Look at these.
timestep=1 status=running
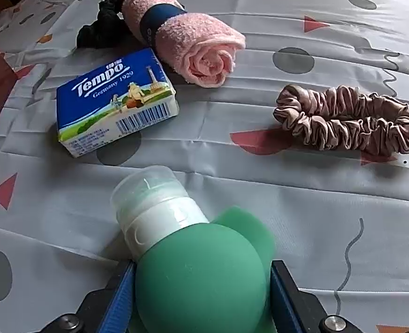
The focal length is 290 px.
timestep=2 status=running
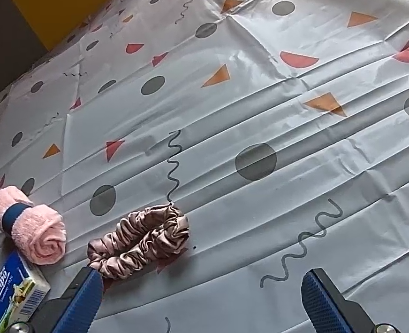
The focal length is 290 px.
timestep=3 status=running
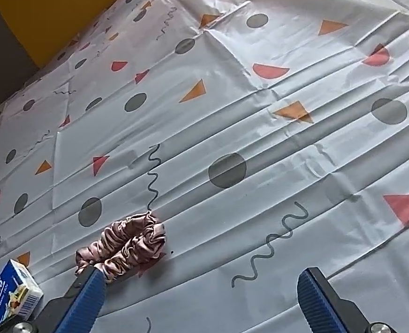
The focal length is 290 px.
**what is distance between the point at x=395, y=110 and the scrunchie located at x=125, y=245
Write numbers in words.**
twenty-four centimetres

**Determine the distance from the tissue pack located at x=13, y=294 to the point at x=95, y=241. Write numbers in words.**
ten centimetres

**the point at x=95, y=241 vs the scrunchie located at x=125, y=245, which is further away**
the point at x=95, y=241

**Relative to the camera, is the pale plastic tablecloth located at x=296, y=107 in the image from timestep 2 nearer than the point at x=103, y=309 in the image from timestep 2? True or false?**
false

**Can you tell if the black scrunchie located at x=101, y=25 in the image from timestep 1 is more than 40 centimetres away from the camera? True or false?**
false

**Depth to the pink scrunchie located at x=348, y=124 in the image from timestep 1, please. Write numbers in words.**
fourteen centimetres

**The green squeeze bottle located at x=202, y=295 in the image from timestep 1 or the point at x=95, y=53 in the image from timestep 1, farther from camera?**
the point at x=95, y=53 in the image from timestep 1

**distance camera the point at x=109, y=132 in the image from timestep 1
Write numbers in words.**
seventeen centimetres

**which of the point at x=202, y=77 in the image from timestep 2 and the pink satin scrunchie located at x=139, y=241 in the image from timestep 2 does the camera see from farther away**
the point at x=202, y=77 in the image from timestep 2

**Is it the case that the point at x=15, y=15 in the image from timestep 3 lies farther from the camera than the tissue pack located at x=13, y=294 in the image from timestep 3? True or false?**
true

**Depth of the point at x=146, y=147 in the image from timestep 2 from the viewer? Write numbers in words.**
twenty-six centimetres

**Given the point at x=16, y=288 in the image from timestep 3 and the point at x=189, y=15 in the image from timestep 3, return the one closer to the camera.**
the point at x=16, y=288 in the image from timestep 3

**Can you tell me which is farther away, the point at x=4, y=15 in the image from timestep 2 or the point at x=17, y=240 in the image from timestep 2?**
the point at x=4, y=15 in the image from timestep 2

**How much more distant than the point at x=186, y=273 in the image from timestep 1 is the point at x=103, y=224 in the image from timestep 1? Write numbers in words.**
five centimetres

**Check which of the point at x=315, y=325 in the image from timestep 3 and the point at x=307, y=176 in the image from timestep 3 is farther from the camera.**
the point at x=307, y=176 in the image from timestep 3

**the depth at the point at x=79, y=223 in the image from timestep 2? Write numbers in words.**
twenty-four centimetres

